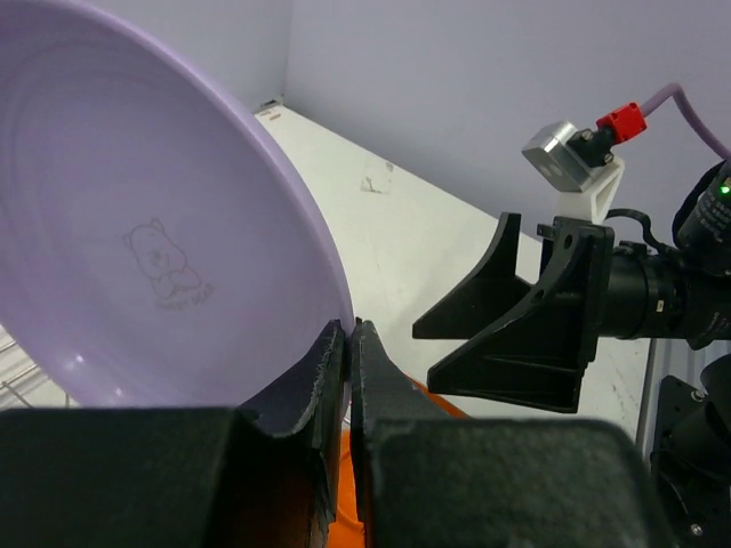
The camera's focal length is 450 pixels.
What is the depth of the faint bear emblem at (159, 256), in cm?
18.9
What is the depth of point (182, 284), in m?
0.191
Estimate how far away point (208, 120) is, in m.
0.141
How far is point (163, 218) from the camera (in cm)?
17.9
